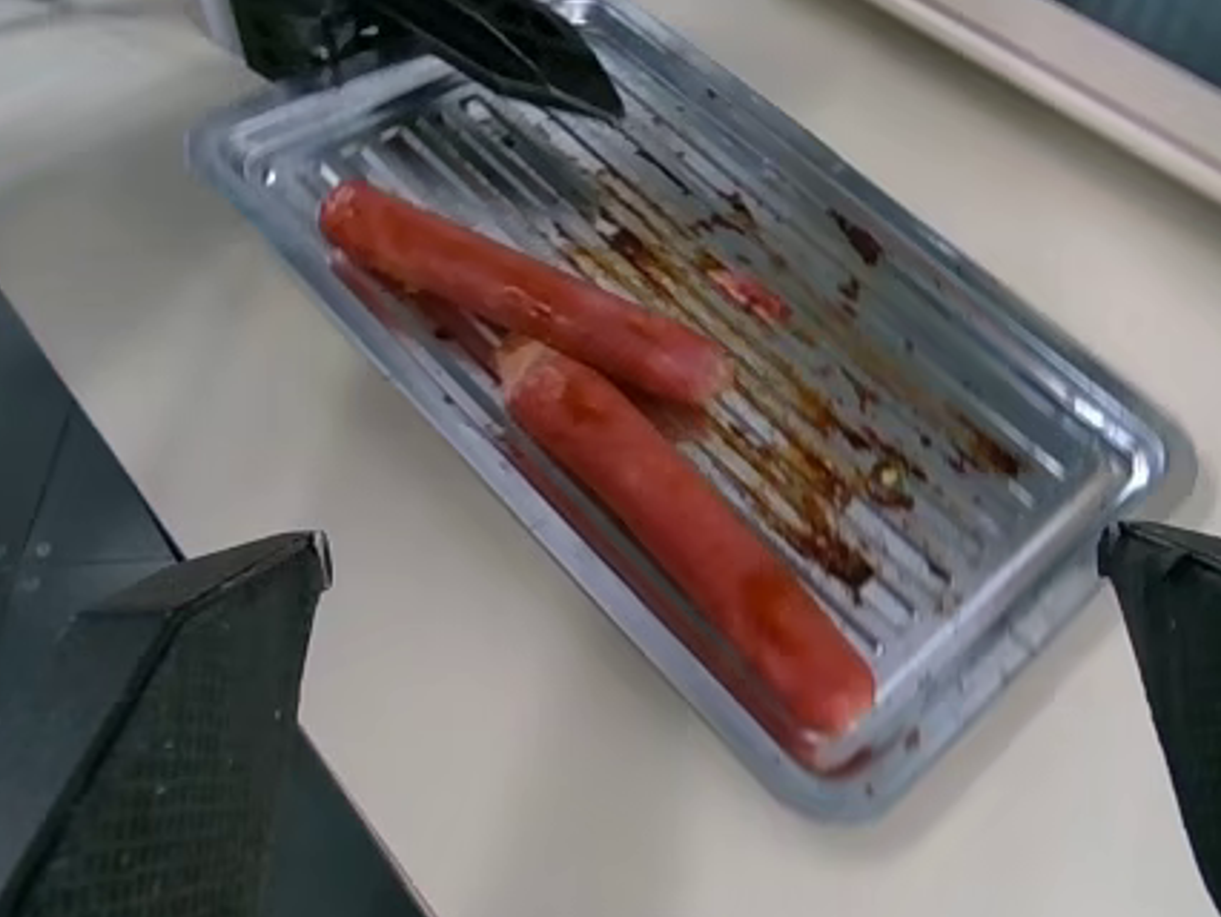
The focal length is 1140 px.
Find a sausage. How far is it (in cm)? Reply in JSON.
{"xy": [431, 256], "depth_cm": 28.7}
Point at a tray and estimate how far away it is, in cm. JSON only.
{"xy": [912, 437], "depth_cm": 28.6}
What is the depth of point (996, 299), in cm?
31.5
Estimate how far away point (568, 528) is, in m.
0.266
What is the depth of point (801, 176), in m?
0.344
